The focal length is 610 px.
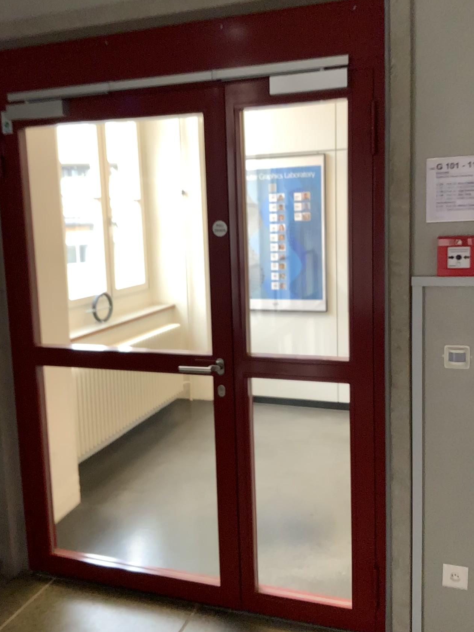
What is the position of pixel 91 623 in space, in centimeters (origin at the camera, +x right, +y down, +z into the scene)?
(-60, 126, 254)

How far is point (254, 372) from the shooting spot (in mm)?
2449

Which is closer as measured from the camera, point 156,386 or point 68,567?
point 68,567

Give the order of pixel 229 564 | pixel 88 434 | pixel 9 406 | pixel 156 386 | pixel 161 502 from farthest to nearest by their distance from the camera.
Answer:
pixel 156 386
pixel 88 434
pixel 161 502
pixel 9 406
pixel 229 564

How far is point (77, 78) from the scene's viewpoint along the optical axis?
8.11 ft

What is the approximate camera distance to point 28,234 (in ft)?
8.85

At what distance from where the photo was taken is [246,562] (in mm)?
2560

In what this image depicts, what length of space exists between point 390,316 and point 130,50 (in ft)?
4.77

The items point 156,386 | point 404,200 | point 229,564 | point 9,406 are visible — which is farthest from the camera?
point 156,386

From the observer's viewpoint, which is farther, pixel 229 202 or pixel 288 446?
pixel 288 446

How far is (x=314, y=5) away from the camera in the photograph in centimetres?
209

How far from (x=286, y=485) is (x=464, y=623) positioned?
5.20 feet

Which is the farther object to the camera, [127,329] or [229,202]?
[127,329]

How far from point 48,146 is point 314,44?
1.65m

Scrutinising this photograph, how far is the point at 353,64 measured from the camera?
2089 mm

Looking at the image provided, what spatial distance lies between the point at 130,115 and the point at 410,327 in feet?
4.48

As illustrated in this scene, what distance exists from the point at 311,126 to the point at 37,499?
3.36 metres

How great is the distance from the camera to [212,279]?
2394 millimetres

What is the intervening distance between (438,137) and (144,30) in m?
1.21

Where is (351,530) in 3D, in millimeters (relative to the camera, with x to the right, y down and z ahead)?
(443, 831, 2382)

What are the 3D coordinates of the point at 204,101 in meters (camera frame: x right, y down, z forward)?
(-0.13, -0.82, 2.30)

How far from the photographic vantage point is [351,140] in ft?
6.98

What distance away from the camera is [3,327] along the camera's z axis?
277cm
